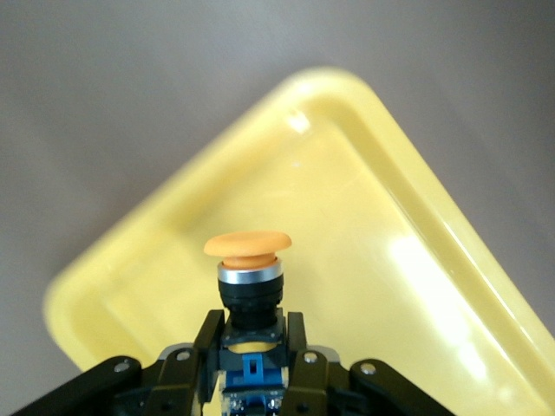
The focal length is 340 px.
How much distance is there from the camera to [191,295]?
248 mm

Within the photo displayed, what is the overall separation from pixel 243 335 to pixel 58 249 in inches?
7.37

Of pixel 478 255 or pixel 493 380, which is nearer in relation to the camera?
pixel 478 255

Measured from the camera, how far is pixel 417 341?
24.6 centimetres

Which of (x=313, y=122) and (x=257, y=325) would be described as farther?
(x=313, y=122)

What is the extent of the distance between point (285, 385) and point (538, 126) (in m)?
0.221

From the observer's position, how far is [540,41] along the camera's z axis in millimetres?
205

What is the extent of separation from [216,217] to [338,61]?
0.132 m

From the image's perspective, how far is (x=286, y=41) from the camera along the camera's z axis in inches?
8.38

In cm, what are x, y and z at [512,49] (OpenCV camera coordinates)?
(14.5, -9.9, 20.7)

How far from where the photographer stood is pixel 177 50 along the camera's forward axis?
8.57 inches

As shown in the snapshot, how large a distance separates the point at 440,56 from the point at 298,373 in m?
0.205

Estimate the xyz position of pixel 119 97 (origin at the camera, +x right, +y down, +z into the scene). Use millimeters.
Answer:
(-108, -76, 225)

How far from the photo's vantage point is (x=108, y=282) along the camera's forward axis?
24.2cm

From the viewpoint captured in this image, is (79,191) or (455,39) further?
(79,191)

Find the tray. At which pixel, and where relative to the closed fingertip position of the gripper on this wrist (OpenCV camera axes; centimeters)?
(408, 261), offset (10.1, -2.3, 7.1)

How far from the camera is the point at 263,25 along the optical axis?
212 millimetres

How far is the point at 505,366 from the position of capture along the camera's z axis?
0.246 meters
